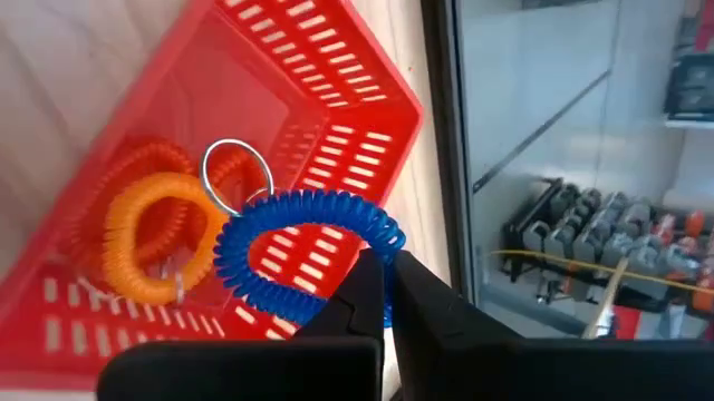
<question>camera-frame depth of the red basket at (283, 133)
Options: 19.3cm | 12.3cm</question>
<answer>19.3cm</answer>
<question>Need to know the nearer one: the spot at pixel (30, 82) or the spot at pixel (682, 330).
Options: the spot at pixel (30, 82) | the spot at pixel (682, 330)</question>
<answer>the spot at pixel (30, 82)</answer>
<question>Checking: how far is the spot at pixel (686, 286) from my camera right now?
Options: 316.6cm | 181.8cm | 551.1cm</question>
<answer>181.8cm</answer>
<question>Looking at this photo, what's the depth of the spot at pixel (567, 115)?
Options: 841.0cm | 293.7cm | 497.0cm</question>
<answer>293.7cm</answer>
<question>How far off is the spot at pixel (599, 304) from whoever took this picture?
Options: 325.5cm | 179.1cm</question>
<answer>179.1cm</answer>
